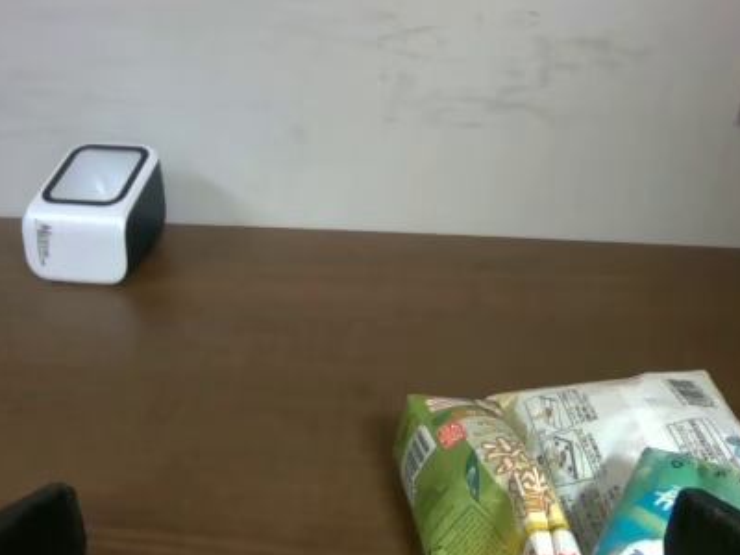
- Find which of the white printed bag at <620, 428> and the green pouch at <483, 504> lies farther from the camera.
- It would be the white printed bag.
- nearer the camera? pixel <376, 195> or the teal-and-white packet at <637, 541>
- The teal-and-white packet at <637, 541> sits closer.
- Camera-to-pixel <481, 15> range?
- The depth is 531 mm.
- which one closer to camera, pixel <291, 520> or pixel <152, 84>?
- Pixel <291, 520>, it seems.
